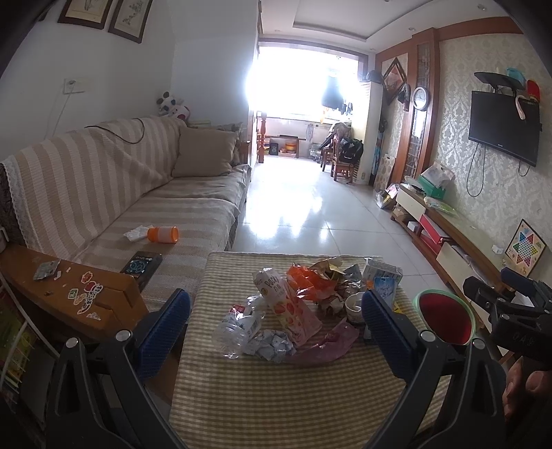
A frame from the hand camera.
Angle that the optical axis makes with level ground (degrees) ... 27
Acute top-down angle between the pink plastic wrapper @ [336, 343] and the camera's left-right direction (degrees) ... 31
